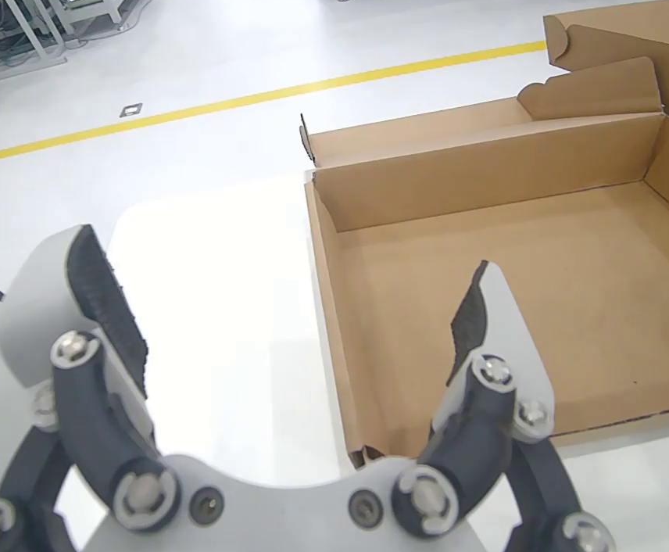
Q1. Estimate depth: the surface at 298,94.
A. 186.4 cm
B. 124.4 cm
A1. A

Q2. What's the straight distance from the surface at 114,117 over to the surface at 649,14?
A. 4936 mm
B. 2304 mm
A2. B

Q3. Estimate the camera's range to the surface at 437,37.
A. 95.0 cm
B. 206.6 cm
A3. B

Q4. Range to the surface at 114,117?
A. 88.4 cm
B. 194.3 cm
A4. B

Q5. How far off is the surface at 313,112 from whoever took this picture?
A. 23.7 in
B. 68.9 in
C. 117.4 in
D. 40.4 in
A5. B

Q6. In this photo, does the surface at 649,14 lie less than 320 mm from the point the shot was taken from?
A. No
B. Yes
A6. A

